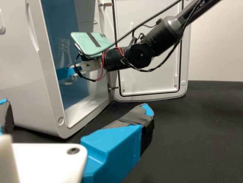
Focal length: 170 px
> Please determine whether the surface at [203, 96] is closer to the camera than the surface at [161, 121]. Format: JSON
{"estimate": false}
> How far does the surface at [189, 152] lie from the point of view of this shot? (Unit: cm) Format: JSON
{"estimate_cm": 34.5}
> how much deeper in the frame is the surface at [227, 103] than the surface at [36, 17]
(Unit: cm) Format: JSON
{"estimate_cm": 21.7}
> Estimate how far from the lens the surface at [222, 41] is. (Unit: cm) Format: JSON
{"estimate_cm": 66.7}
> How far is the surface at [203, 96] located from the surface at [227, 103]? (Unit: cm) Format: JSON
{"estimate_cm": 7.7}
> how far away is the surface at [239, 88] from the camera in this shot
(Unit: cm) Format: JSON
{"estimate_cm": 64.0}
